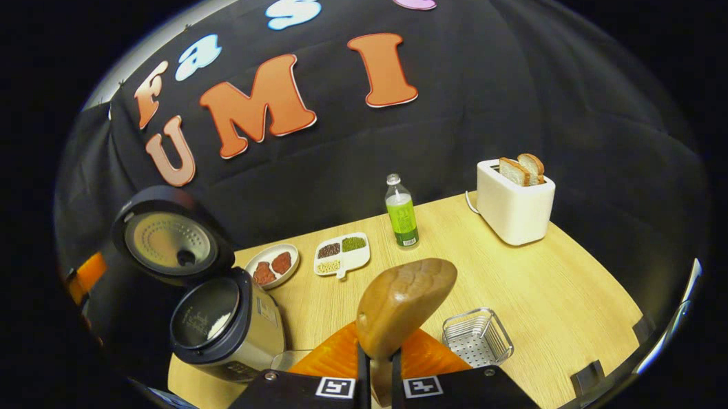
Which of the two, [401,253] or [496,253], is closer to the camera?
[496,253]

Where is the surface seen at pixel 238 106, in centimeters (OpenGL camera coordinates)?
(-39.9, 36.1, -55.5)

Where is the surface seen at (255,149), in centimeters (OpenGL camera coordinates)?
(-35.0, 20.6, -63.7)

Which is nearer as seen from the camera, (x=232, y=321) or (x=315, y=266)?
(x=232, y=321)

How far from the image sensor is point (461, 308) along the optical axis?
12.74 inches

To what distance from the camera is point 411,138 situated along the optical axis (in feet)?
2.152

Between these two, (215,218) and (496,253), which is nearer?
(496,253)

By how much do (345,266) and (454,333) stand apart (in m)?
0.321

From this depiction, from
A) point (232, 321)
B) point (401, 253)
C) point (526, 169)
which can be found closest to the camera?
point (232, 321)

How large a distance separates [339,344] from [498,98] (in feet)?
2.800

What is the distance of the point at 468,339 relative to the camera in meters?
0.254

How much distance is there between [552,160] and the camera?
61.1 cm

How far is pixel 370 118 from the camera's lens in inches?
24.46

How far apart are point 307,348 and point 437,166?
2.262 feet

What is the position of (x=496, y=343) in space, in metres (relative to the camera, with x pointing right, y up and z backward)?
(0.189, -0.223, -0.214)

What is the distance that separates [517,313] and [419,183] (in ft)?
1.814

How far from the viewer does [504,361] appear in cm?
19.2

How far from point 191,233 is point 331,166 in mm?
481

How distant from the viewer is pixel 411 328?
0.078 m

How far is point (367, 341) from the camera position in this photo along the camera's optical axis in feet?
0.272

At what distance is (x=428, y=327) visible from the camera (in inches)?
12.18

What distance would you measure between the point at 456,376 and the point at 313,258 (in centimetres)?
59.6

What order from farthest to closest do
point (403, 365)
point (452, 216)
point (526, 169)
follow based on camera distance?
point (452, 216) → point (526, 169) → point (403, 365)
